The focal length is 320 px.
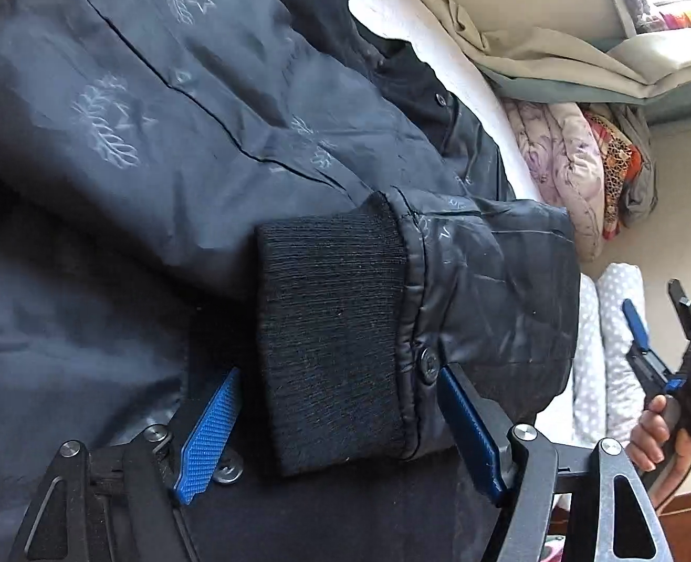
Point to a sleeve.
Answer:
(495, 285)

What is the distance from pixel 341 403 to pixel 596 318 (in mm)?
746

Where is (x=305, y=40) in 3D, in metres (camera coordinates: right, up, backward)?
(-0.023, 0.145, -0.154)

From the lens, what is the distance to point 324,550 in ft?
0.324

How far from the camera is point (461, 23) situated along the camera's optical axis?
1.791 feet

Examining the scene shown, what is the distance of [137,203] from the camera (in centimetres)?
6.7

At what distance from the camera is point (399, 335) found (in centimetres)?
10.6

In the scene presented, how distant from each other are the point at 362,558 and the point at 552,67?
926mm

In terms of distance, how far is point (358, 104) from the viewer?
6.46 inches

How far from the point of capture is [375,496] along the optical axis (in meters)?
0.126

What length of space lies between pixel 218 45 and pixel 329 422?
0.489ft

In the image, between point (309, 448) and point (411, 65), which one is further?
point (411, 65)

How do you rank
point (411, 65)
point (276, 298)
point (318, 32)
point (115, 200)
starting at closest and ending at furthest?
point (115, 200) < point (276, 298) < point (318, 32) < point (411, 65)

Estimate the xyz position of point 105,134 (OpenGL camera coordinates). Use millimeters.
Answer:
(-63, 39, -60)

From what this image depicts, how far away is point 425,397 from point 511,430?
40 mm

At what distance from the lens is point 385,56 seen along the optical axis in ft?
0.852

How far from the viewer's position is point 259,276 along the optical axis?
0.092 meters

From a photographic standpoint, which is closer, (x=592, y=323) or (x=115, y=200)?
(x=115, y=200)
